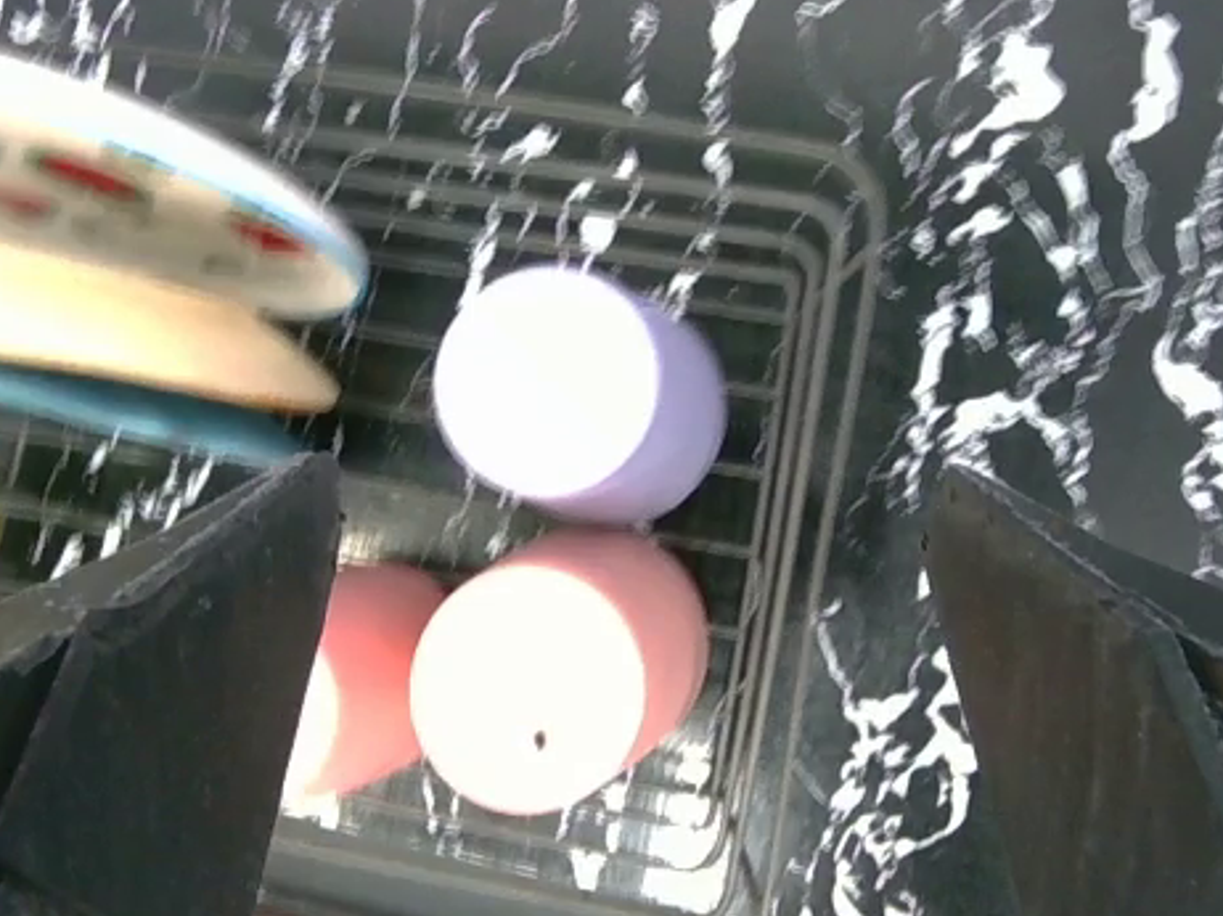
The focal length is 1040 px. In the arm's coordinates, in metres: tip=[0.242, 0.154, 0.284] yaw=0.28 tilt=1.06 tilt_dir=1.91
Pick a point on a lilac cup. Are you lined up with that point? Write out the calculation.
Lilac cup: pixel (578, 398)
Spot straight below the gripper: (700, 527)
Offset right in the image ≈ -0.024 m
Offset up in the image ≈ 0.030 m
Image right, in the arm's axes = (cos(yaw), sin(yaw)) = (cos(0.28), sin(0.28)) = (0.961, 0.276)
Image up, in the arm's axes = (-sin(yaw), cos(yaw)) = (-0.276, 0.961)
Move = offset right · image right + offset up · image up = -0.024 · (0.961, 0.276) + 0.030 · (-0.276, 0.961) = (-0.031, 0.022) m
Goal = tip + move = (0.242, 0.154) + (-0.031, 0.022) = (0.211, 0.176) m
Distance to move = √((-0.031)² + 0.022²) = 0.038 m
Lined up (within 0.02 m)? 0.038 ≥ 0.02, so no
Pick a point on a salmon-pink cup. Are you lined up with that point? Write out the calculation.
Salmon-pink cup: pixel (559, 663)
Spot straight below the gripper: (700, 527)
Offset right in the image ≈ -0.029 m
Offset up in the image ≈ -0.036 m
Image right, in the arm's axes = (cos(yaw), sin(yaw)) = (cos(0.28), sin(0.28)) = (0.961, 0.276)
Image up, in the arm's axes = (-sin(yaw), cos(yaw)) = (-0.276, 0.961)
Move = offset right · image right + offset up · image up = -0.029 · (0.961, 0.276) + (-0.036) · (-0.276, 0.961) = (-0.018, -0.043) m
Goal = tip + move = (0.242, 0.154) + (-0.018, -0.043) = (0.224, 0.111) m
Distance to move = √((-0.018)² + (-0.043)²) = 0.047 m
Lined up (within 0.02 m)? 0.047 ≥ 0.02, so no
